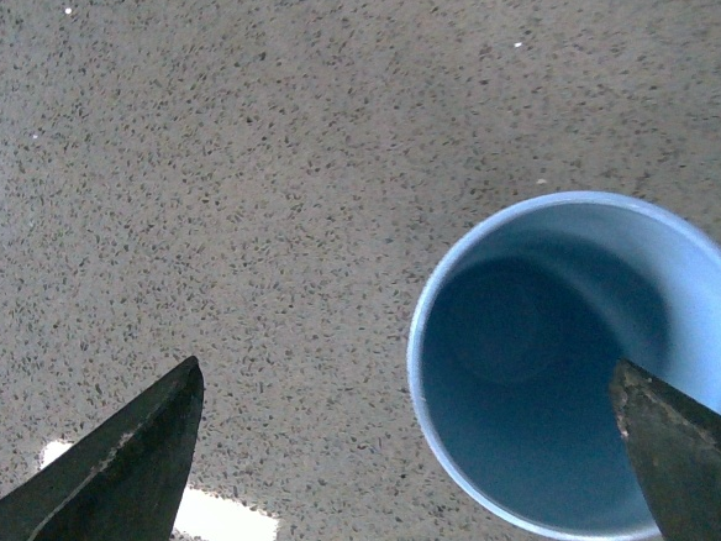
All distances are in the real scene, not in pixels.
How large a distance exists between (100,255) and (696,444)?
0.785ft

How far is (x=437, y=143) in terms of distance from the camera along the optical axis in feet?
0.721

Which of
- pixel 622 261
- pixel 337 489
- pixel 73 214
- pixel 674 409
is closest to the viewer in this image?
pixel 674 409

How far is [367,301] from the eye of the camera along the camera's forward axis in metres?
0.218

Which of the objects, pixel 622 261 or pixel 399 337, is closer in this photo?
pixel 622 261

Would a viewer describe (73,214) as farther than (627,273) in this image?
Yes

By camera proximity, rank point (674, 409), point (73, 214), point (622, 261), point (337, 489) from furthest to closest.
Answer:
point (73, 214)
point (337, 489)
point (622, 261)
point (674, 409)

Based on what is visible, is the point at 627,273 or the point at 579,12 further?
the point at 579,12

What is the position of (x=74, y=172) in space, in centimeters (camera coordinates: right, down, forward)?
(-14.0, -4.8, 23.9)

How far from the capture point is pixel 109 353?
230 mm

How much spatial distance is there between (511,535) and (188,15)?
279mm

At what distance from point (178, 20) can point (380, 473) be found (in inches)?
9.17

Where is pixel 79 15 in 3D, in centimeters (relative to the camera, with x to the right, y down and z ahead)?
(-14.2, -12.9, 24.5)

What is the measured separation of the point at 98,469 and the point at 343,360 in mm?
154

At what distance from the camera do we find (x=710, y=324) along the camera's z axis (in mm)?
117

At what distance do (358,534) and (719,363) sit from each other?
159mm

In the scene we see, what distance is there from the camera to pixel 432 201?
218 mm

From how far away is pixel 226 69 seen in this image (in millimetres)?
233

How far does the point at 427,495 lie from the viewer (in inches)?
8.27

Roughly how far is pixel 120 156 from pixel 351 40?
0.405 feet

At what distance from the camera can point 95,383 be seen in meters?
0.230

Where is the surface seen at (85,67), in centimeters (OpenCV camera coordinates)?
(-13.7, -10.1, 24.2)

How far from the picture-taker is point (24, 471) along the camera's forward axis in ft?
0.758
